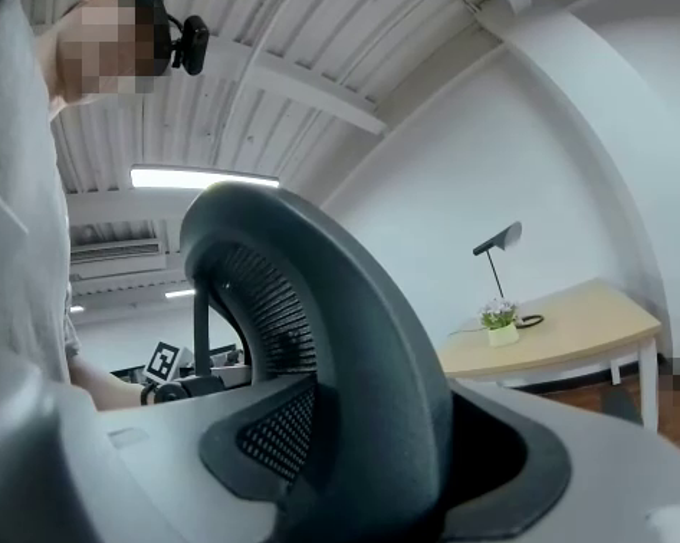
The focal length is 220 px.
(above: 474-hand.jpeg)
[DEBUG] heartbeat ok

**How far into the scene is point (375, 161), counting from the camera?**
207cm from the camera.

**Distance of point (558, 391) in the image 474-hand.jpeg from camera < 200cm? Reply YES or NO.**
YES

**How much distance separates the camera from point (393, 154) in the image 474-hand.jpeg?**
Its depth is about 190cm.

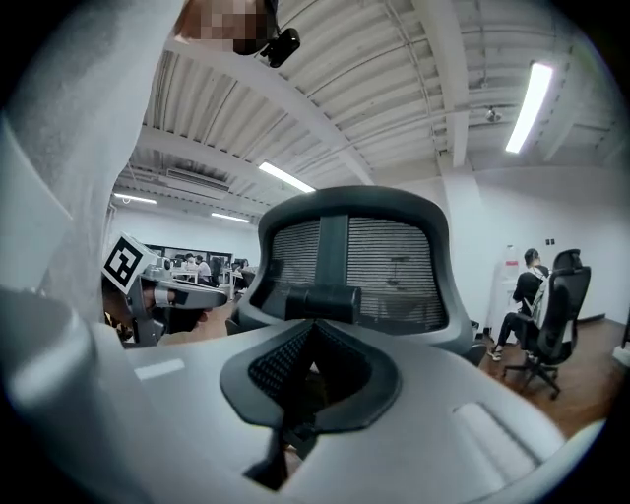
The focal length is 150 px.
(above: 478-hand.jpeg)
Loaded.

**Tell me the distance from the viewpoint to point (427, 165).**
It's roughly 208cm from the lens.

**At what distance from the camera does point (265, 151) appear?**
218cm, roughly.

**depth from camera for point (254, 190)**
Maybe 357cm.

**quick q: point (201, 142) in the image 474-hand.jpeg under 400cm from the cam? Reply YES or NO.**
YES

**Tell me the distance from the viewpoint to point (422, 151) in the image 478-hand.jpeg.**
190cm or so.

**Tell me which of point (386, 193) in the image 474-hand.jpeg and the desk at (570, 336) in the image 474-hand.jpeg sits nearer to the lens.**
Closer: the desk at (570, 336) in the image 474-hand.jpeg

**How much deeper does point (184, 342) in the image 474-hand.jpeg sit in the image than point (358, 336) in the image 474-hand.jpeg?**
It's 391cm farther away.

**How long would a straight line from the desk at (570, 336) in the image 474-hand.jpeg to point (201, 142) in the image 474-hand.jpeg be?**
approx 280cm

